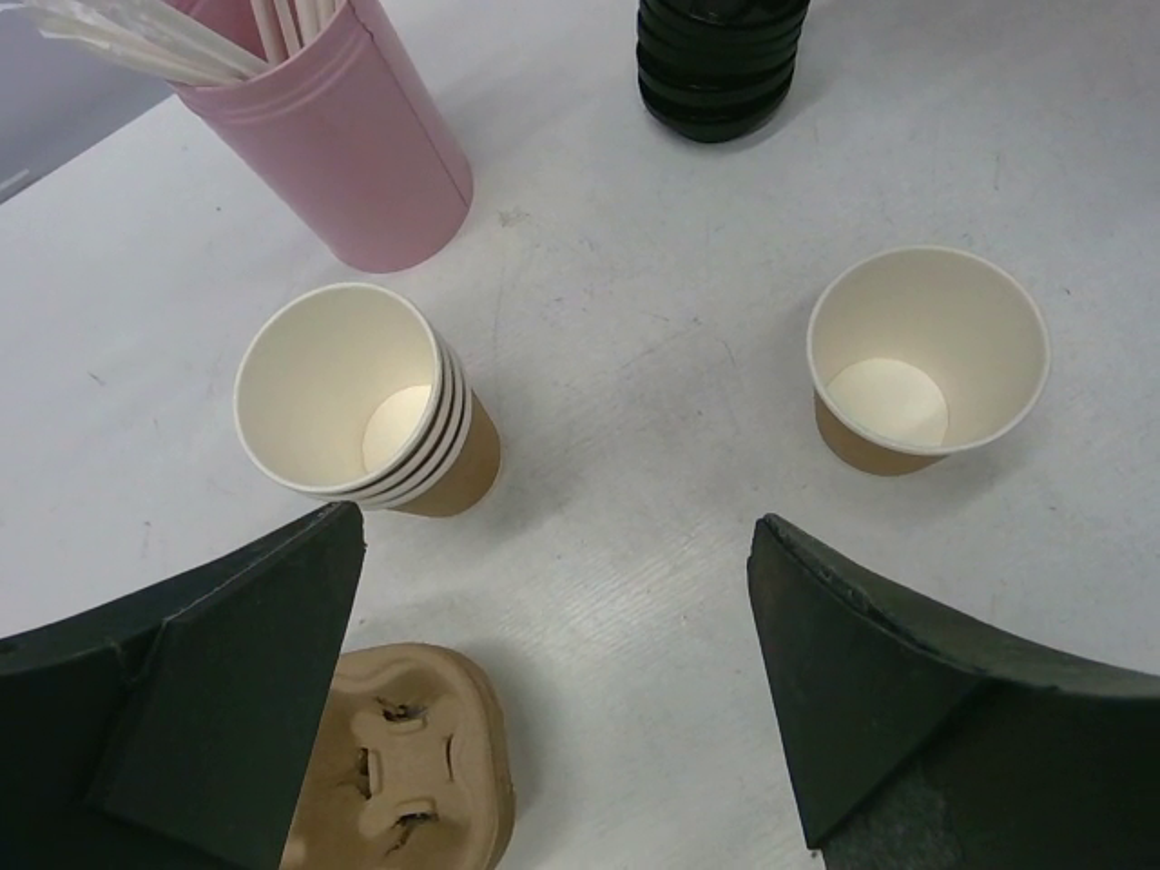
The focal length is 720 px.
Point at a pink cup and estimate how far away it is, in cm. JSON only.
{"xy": [339, 127], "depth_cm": 33.4}
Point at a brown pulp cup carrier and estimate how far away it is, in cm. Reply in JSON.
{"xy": [408, 780], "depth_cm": 33.0}
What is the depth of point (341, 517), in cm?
13.9
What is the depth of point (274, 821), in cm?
11.0
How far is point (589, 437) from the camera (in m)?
0.387
